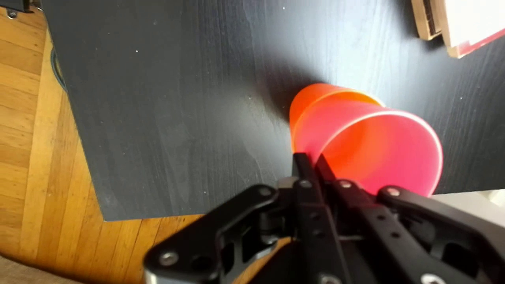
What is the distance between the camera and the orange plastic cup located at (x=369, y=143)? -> 22.7 cm
